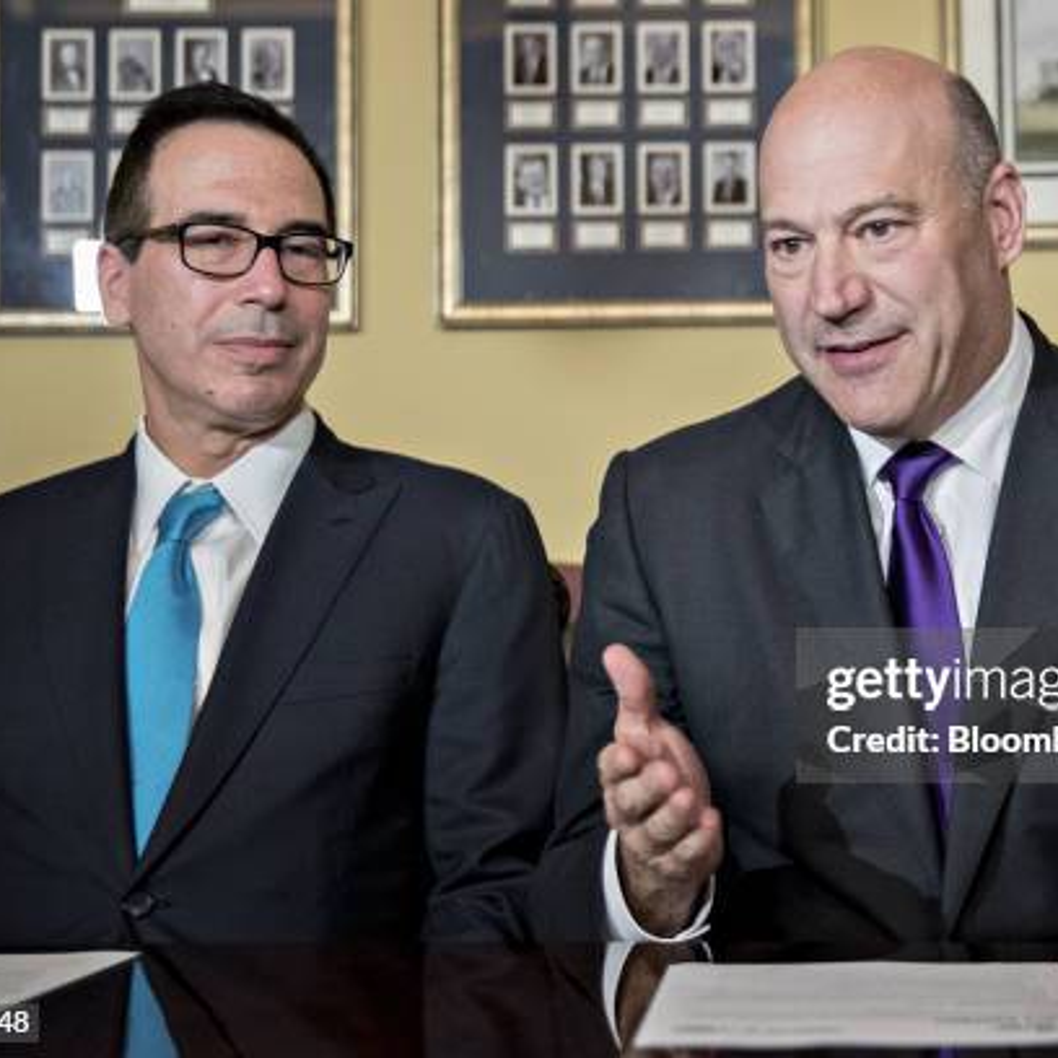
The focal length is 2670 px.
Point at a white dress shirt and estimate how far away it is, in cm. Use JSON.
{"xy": [955, 527], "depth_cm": 167.6}
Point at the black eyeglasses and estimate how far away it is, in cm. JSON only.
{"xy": [245, 250], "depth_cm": 184.3}
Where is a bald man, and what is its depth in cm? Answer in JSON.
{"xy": [968, 548], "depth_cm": 166.3}
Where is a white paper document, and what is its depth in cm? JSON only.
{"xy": [872, 1004], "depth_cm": 120.5}
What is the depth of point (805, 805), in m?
1.630
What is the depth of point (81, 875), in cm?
169.8
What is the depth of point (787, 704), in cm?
165.7
